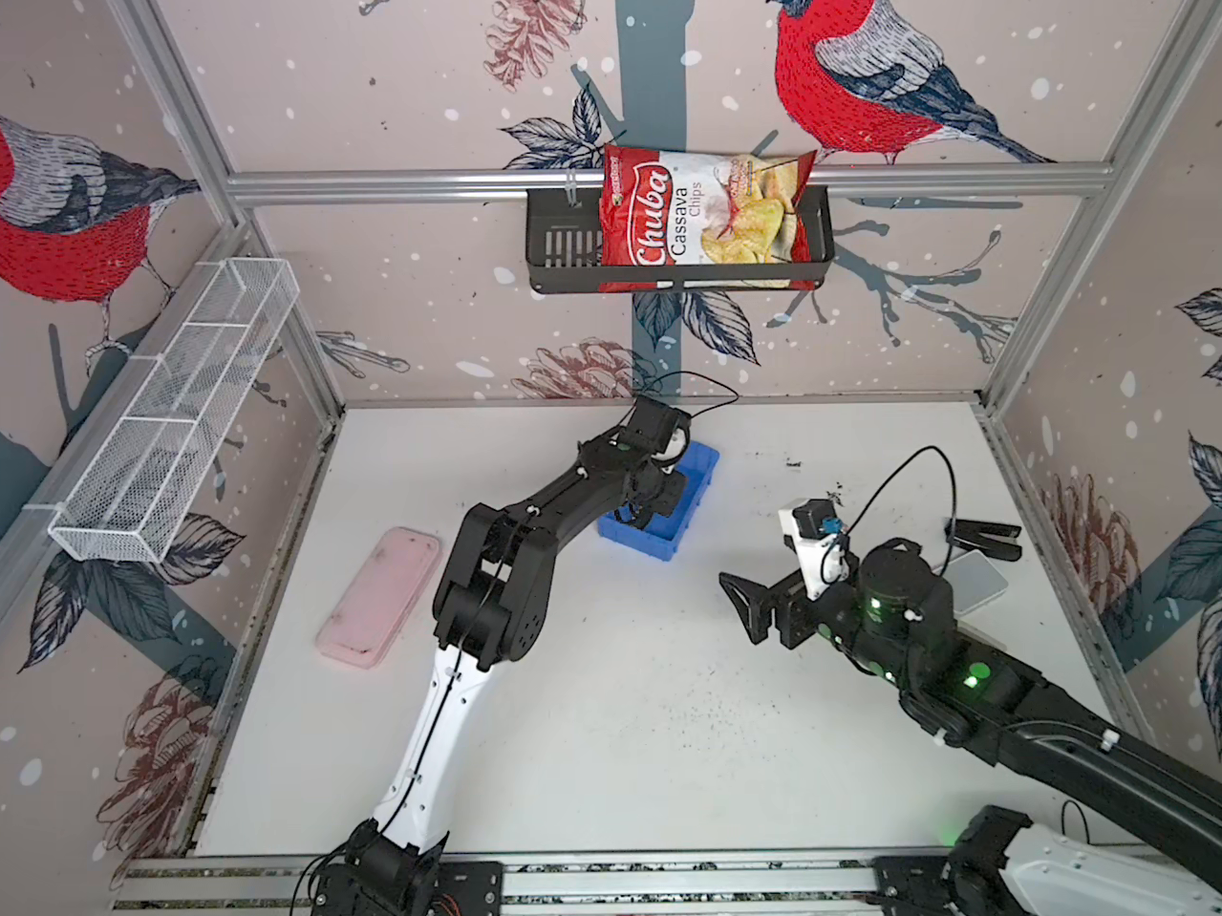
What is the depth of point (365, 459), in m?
1.161
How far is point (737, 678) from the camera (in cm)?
91.1
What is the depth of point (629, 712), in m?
0.889
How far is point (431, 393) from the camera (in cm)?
127.0
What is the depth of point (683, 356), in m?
1.210
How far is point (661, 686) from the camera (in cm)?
90.6
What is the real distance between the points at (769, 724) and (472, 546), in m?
0.471
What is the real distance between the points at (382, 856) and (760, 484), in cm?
72.3
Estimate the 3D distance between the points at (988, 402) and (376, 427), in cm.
109.7
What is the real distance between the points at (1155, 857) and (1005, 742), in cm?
10.8
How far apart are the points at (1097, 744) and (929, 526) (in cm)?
59.0
